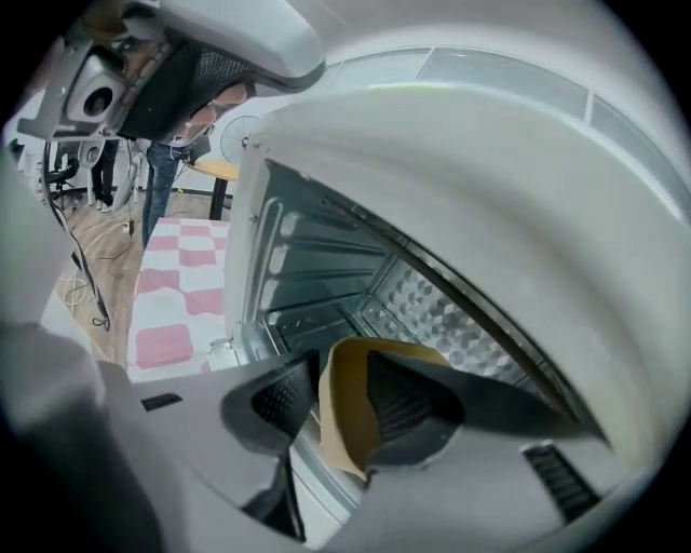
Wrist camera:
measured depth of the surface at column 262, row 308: 16.5 cm
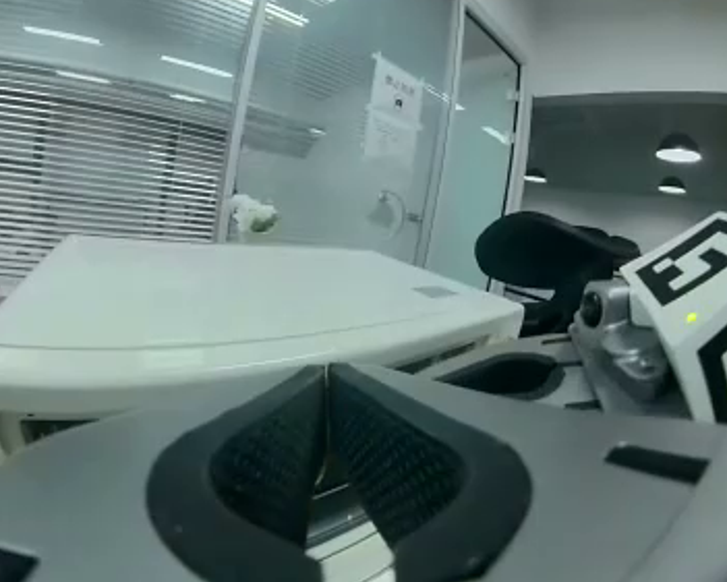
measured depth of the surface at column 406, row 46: 110.9 cm
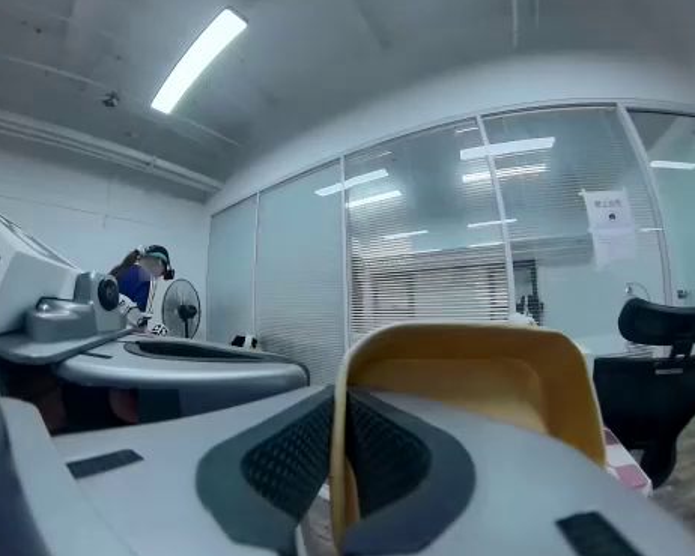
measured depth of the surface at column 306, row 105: 204.3 cm
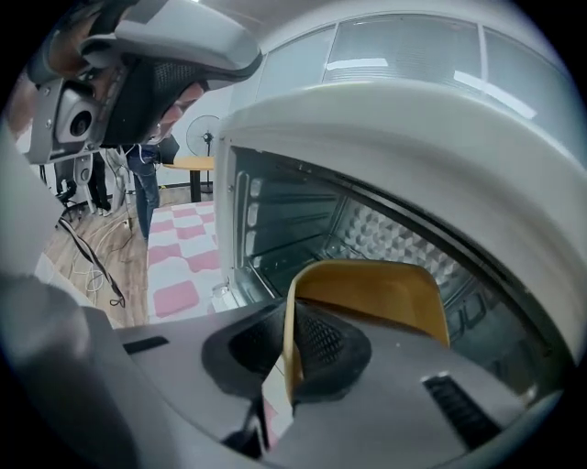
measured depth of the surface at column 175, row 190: 210.4 cm
